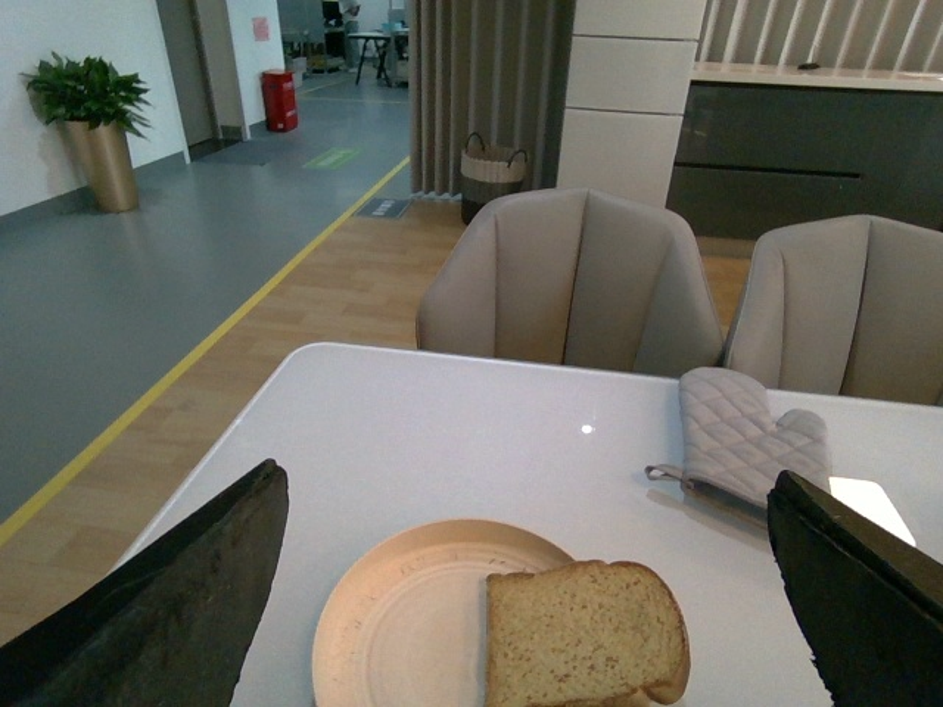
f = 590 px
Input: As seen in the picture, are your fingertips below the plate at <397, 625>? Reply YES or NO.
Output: NO.
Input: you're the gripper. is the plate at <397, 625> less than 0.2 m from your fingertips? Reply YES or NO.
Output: NO.
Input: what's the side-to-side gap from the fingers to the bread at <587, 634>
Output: The horizontal offset in the image from the tool tip to the bread at <587, 634> is 72 mm to the right.
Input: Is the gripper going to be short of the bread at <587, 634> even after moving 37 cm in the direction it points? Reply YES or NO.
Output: NO.
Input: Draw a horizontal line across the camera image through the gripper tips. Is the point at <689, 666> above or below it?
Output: In the camera image, the point at <689, 666> is below the gripper tips.
